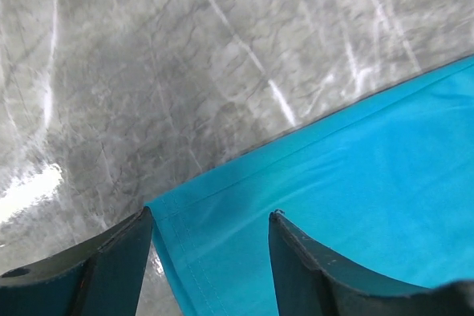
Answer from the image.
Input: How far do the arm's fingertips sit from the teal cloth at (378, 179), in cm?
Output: 15.0
